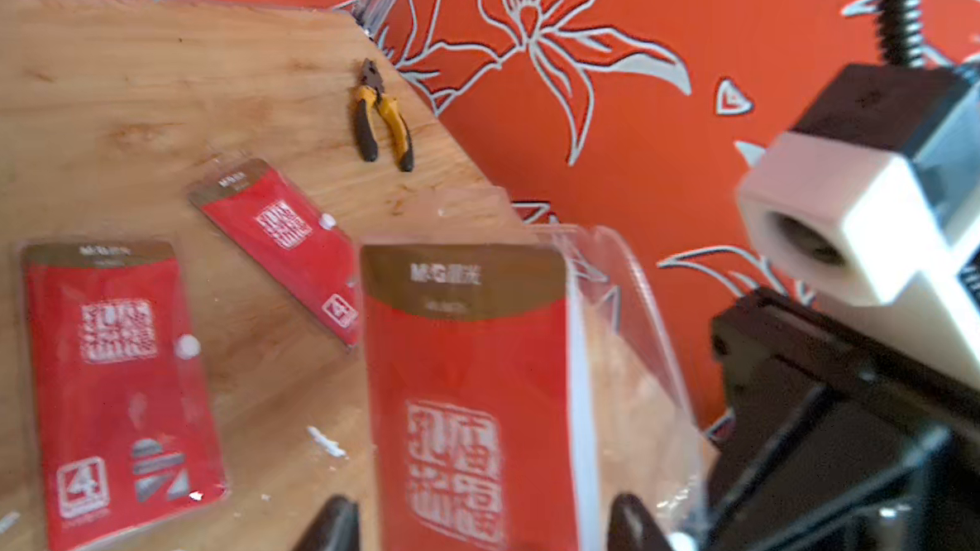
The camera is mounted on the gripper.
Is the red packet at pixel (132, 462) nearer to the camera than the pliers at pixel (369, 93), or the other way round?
the red packet
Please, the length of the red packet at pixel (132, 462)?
about 0.160m
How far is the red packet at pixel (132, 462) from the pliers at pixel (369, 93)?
about 0.419m
